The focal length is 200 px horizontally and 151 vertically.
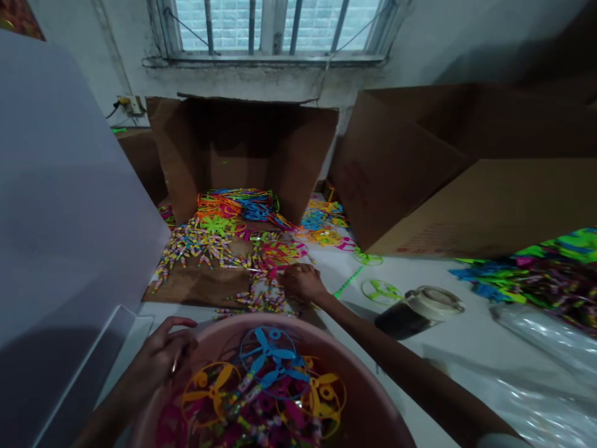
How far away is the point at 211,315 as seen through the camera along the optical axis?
441mm

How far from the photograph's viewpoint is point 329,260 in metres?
0.710

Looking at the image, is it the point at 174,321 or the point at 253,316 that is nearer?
the point at 174,321

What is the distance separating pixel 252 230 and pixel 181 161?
15.74 inches

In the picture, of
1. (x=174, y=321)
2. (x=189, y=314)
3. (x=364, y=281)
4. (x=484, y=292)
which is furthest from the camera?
(x=484, y=292)

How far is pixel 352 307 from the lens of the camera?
1.882 ft

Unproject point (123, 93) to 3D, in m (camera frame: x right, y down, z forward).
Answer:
(-0.715, -0.729, 0.645)

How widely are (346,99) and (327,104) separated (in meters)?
0.078

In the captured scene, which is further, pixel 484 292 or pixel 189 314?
pixel 484 292

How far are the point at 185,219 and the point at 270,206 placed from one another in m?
0.361

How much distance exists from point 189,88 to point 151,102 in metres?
0.521

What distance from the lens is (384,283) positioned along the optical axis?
664 mm

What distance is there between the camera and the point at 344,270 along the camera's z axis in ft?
2.233

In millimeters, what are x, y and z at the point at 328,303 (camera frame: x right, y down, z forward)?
(57, 220, 447)

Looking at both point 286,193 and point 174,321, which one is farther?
point 286,193

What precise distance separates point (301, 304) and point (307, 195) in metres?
0.443

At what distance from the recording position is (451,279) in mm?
761

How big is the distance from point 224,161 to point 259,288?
802 mm

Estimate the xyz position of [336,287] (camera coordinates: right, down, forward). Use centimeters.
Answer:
(9.9, 23.8, 60.9)

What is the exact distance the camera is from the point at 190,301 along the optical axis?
0.447 m

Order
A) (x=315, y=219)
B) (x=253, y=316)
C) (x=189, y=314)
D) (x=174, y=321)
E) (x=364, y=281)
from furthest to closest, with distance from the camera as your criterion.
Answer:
1. (x=315, y=219)
2. (x=364, y=281)
3. (x=189, y=314)
4. (x=253, y=316)
5. (x=174, y=321)

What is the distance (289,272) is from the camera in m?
0.604

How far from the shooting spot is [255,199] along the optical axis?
2.806 ft
